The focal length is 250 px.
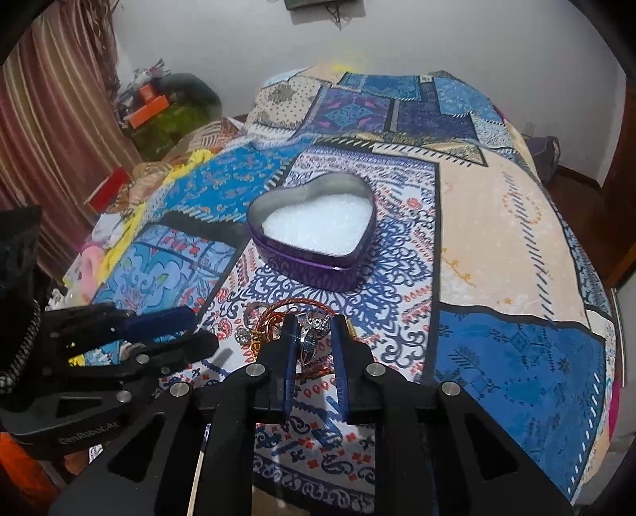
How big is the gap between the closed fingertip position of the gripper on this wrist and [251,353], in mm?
47

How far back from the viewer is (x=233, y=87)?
133.0 cm

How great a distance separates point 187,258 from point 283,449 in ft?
0.604

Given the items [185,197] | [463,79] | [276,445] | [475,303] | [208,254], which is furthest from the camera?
[463,79]

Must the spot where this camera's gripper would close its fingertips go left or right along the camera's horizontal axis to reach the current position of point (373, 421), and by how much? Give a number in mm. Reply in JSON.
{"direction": "right", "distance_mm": 20}

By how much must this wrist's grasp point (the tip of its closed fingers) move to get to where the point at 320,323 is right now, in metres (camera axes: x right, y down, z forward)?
(0.005, 0.000, 0.016)

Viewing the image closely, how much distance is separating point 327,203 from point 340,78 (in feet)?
2.268

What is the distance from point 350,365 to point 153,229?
273mm

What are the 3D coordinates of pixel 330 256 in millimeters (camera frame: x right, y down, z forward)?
(12, -4, 144)

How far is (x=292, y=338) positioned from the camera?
3.95 inches

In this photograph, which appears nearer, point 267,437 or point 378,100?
point 267,437

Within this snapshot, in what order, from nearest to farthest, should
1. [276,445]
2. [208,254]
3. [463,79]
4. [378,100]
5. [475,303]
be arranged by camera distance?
[276,445], [475,303], [208,254], [378,100], [463,79]

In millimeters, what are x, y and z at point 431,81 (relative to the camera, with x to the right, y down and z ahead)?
(370, -554, 527)

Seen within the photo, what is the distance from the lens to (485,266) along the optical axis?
16.0cm

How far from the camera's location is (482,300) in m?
0.141

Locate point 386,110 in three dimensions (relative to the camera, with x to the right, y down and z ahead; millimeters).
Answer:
(186, -368, 493)

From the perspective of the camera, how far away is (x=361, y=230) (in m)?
0.164

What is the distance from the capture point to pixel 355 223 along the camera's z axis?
17.2 cm

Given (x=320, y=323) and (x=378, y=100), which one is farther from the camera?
(x=378, y=100)

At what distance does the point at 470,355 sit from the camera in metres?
0.112

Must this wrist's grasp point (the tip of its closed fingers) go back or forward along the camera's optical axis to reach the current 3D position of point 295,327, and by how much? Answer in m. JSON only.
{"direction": "back", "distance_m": 0.020}

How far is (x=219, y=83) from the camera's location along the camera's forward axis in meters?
1.306

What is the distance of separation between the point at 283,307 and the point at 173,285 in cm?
11.2

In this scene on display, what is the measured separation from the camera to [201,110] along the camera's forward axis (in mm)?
1422

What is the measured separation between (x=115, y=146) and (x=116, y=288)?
1.815 m
